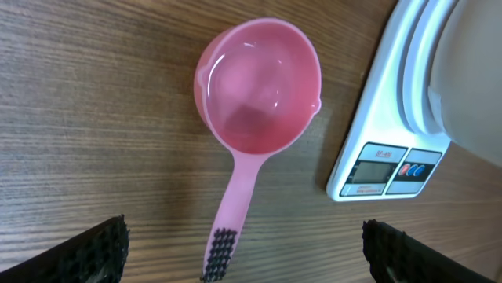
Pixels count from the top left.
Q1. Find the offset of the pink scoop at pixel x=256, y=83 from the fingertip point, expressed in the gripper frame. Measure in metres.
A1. right by 0.004 m / up by 0.034 m / forward by 0.093 m

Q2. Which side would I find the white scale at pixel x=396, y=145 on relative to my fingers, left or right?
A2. right

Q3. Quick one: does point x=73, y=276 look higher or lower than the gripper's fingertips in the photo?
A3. lower

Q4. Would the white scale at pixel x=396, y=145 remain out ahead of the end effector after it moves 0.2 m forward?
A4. no

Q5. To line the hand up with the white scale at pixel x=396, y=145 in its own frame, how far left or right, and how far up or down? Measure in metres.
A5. right by 0.132 m / down by 0.032 m

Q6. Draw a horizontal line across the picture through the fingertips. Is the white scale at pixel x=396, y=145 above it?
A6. yes

